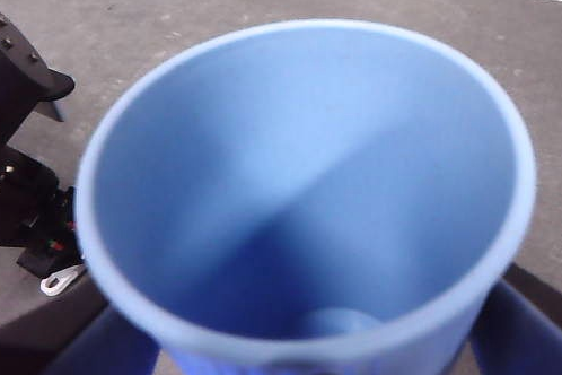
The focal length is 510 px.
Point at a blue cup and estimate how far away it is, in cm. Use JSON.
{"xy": [306, 193], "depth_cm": 14.0}
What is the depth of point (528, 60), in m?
0.619
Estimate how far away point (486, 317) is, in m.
0.106
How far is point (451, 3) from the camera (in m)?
0.703
